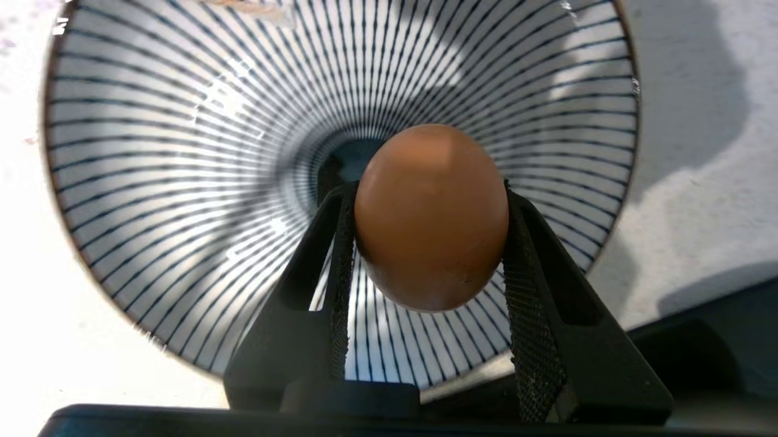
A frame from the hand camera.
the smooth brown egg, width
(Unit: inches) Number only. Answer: 1.7
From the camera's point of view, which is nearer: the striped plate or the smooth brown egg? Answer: smooth brown egg
